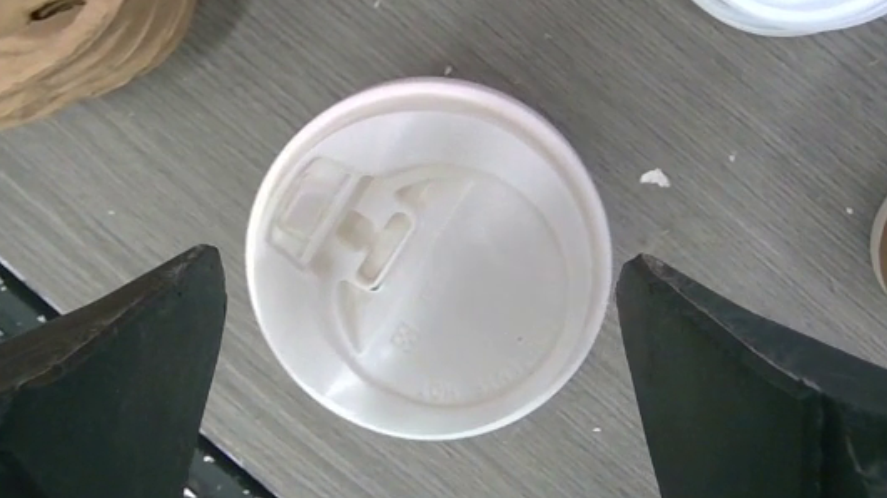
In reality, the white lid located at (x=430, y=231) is 84 mm wide.
